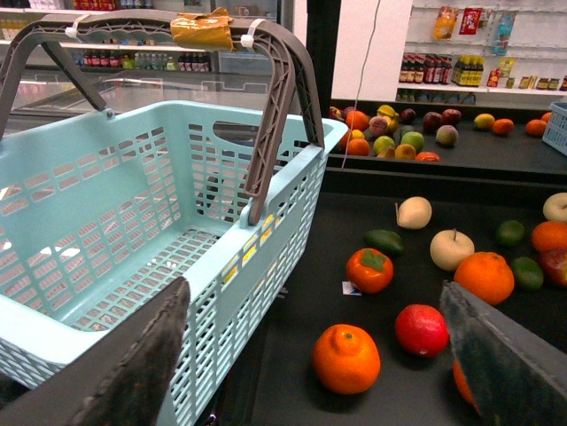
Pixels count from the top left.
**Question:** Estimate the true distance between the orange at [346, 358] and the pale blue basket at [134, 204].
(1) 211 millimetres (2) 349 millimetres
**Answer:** 2

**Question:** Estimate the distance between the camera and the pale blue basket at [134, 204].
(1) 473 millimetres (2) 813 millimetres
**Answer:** 1

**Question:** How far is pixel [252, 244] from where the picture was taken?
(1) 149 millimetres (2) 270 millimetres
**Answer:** 2

